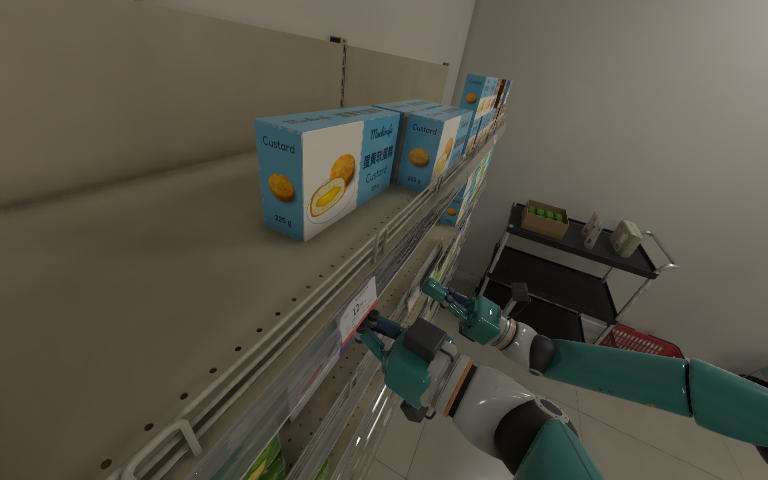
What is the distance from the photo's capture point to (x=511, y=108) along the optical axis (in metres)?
1.838

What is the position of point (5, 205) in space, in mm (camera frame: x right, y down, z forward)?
(-413, -38, 307)

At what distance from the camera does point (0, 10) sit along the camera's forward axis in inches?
10.38

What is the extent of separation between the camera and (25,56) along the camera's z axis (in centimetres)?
28.5

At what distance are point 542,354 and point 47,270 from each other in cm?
64.3

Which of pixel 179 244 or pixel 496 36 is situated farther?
pixel 496 36

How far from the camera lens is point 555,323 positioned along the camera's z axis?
2063mm

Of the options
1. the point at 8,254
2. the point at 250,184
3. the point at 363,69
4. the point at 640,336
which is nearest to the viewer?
the point at 8,254

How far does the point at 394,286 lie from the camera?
0.643 metres

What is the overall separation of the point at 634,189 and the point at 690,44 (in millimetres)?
743

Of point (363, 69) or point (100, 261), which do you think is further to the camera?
point (363, 69)

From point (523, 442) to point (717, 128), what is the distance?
2.191m

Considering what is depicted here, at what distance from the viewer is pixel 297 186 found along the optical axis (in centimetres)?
29.4

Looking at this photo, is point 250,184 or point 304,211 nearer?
point 304,211

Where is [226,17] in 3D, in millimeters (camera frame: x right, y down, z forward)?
(-267, -377, 476)

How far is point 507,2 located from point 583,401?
242.7 cm

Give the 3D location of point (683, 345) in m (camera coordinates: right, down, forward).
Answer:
(2.135, 0.752, 2.006)

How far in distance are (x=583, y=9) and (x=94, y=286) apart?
7.288 feet

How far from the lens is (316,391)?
0.422m

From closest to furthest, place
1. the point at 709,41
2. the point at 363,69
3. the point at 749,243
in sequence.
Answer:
1. the point at 363,69
2. the point at 709,41
3. the point at 749,243

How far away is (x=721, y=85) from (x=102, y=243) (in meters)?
2.403

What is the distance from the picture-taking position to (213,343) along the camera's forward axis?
0.682 ft

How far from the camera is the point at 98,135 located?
0.355 metres
